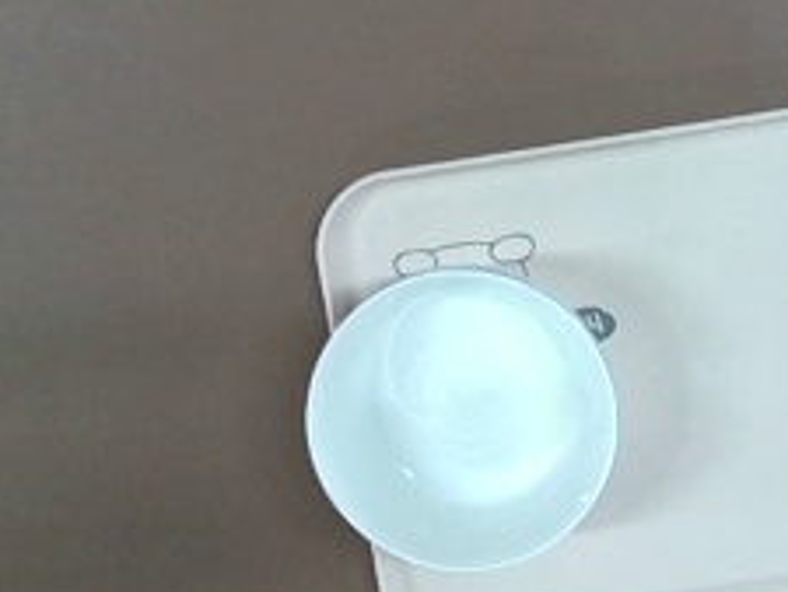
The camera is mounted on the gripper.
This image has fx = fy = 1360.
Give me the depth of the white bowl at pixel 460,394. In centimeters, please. Somewhere near 56.0cm.
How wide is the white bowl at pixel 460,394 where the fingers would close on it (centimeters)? Around 12.0cm across.
